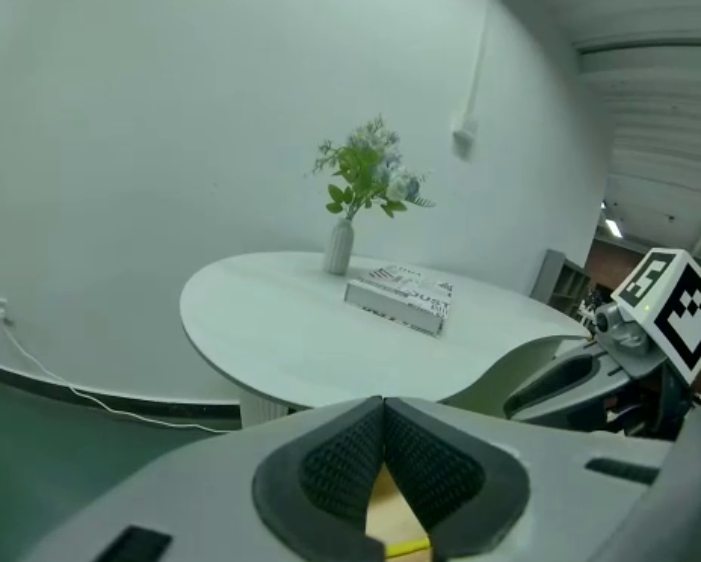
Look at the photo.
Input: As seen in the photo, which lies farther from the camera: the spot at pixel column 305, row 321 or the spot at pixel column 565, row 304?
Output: The spot at pixel column 565, row 304
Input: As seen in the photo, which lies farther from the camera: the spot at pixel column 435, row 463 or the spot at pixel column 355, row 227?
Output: The spot at pixel column 355, row 227
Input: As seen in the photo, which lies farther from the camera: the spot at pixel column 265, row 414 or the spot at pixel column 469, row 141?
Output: The spot at pixel column 469, row 141
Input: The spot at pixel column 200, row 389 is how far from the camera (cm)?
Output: ~75.4 centimeters
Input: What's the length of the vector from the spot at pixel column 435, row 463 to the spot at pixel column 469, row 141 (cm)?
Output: ~104.7 centimeters
